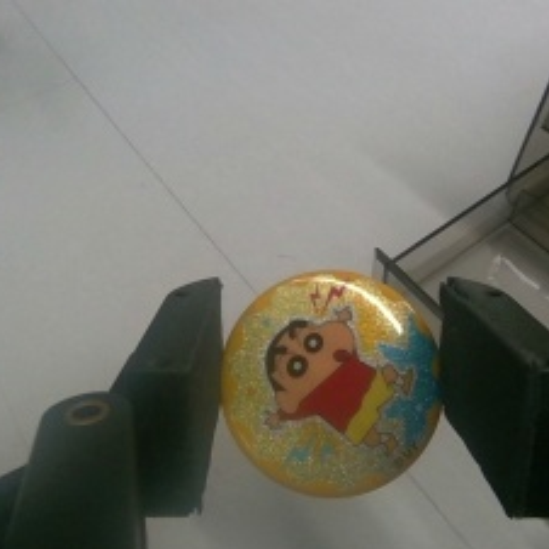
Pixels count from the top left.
Does a 0.024 m opening suffice to grasp the round cartoon badge across its width?
[A] Yes [B] No
B
What's the z-distance of the round cartoon badge from the camera?
[A] 0.09 m [B] 0.13 m
A
